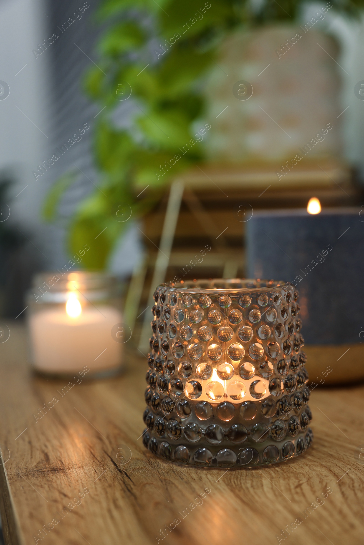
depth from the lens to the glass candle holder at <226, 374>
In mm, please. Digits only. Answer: 385
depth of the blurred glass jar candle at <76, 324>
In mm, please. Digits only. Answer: 564
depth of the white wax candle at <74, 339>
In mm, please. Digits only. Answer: 556
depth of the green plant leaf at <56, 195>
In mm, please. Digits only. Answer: 852
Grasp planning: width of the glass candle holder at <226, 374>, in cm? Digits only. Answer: 7.8
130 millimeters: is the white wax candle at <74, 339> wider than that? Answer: No.
